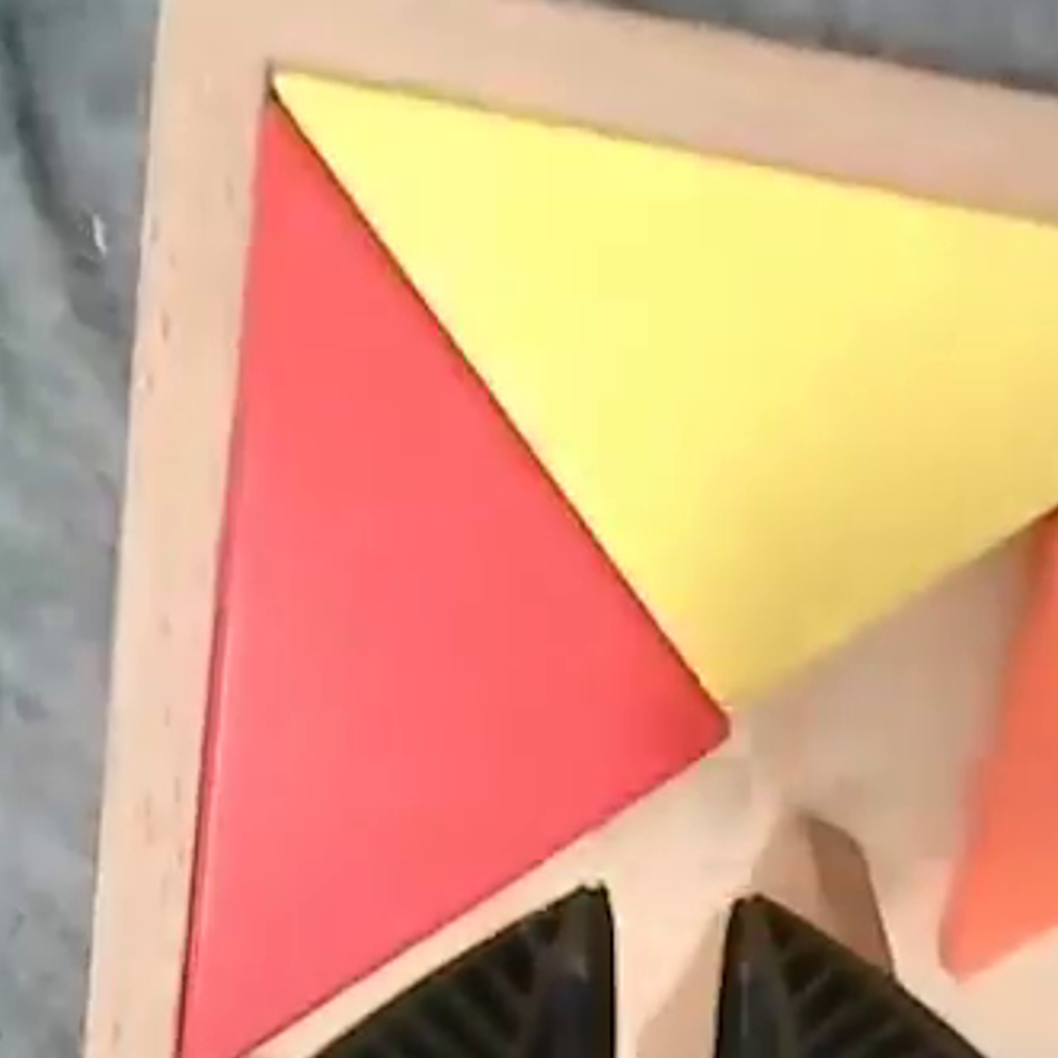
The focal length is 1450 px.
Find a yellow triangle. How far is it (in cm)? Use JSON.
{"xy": [803, 388], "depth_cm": 13.0}
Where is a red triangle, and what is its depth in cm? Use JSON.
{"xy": [449, 688], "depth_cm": 14.0}
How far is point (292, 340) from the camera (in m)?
0.131
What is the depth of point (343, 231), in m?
0.128
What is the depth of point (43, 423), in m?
0.141
